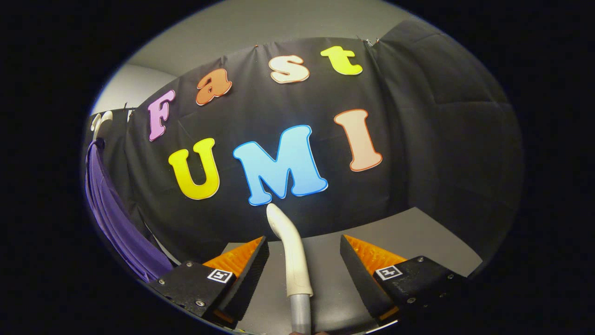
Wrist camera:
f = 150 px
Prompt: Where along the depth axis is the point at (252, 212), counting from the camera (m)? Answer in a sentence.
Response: From where the picture was taken, the point at (252, 212) is about 0.640 metres away.

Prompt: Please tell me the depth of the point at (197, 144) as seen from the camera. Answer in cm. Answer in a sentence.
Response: The range from the camera to the point at (197, 144) is 58.5 centimetres.

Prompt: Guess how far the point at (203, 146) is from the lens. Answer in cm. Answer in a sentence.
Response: From the viewpoint of this photo, the point at (203, 146) is 59.0 centimetres away.

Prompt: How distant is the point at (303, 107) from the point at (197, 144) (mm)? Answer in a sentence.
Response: The point at (303, 107) lies at a distance from the point at (197, 144) of about 527 millimetres.

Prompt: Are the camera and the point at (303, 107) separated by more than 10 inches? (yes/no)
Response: Yes.

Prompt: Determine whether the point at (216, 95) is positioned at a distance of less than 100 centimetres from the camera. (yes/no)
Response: Yes.

